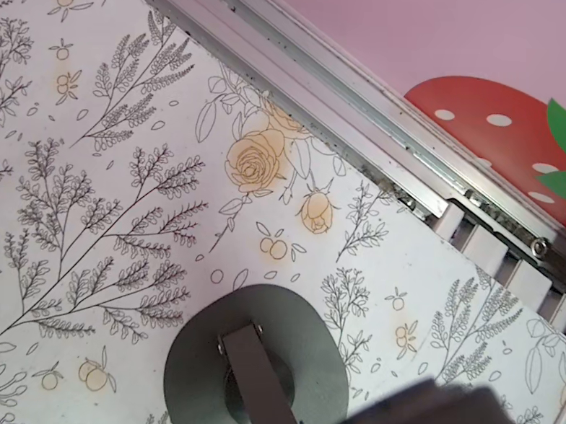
### Give the depth of the spot at pixel (262,321) relative to the camera.
I'd say 0.233 m.

### What's the range from the camera to the spot at pixel (387,85)?
0.291 m from the camera.

### Please give distance of the spot at pixel (262,321) from the spot at pixel (55,6).
I'd say 0.177 m.

### Tell me how far into the scene the spot at pixel (199,199) sits, measured from the camera.
0.234 m or so.

### Work out how far the spot at pixel (34,265) is from the camera's viewpoint.
Close to 0.218 m.

### The spot at pixel (333,370) is how far from the camera?
0.239 m, roughly.

### From the camera, how far is the spot at pixel (55,6)?
Approximately 0.227 m.

